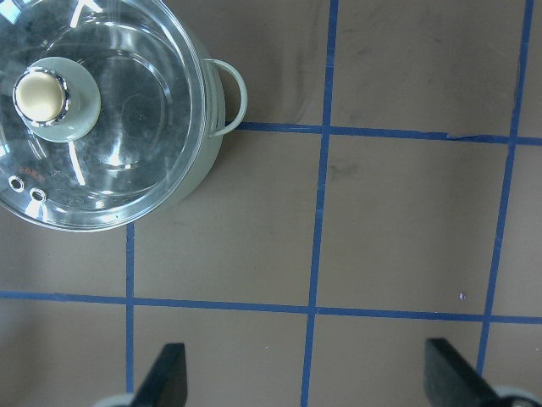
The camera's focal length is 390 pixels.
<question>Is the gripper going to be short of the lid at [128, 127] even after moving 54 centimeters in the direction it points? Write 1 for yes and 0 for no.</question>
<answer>0</answer>
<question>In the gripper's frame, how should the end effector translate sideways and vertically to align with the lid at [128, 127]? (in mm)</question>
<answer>158 millimeters left and 112 millimeters up</answer>
